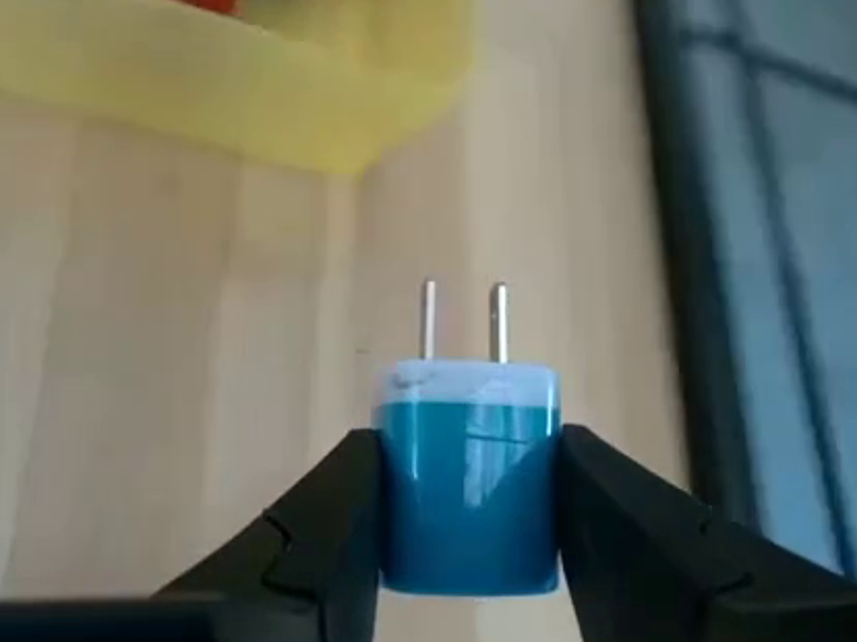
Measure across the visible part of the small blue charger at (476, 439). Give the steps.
True size ≈ 2.5 cm
Edges: (381, 439), (553, 439)
Size in the image = 553 - 381 = 172 px
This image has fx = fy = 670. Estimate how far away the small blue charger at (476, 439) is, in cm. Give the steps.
Depth = focal length * true size / size in the image = 670 * 2.5 / 172 = 9.7 cm
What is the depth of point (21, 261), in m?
0.202
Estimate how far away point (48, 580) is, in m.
0.181
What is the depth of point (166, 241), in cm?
22.1
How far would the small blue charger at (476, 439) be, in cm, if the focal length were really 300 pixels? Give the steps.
Depth = focal length * true size / size in the image = 300 * 2.5 / 172 = 4.4 cm
